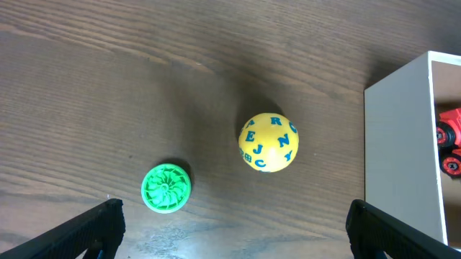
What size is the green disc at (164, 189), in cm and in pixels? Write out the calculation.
Physical size ≈ 5.1 cm
Endpoints: (154, 211), (177, 166)
Size in the image = √((177 - 154)² + (211 - 166)²) = 51 px
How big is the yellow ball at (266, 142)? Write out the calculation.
Physical size ≈ 6.2 cm
Endpoints: (238, 142), (298, 142)
Size in the image = 298 - 238 = 60 px
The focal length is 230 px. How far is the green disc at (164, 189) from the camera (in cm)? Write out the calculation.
Depth = focal length · physical size / size in the image = 230 · 5.1 / 51 = 23.0 cm
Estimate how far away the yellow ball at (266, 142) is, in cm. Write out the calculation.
Depth = focal length · physical size / size in the image = 230 · 6.2 / 60 = 23.8 cm
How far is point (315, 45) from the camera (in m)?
0.34
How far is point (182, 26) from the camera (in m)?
0.33
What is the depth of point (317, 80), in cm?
32.6
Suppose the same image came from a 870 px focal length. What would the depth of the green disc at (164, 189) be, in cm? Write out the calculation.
Depth = focal length · physical size / size in the image = 870 · 5.1 / 51 = 87.0 cm
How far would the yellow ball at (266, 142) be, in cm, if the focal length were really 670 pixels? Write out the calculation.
Depth = focal length · physical size / size in the image = 670 · 6.2 / 60 = 69.2 cm
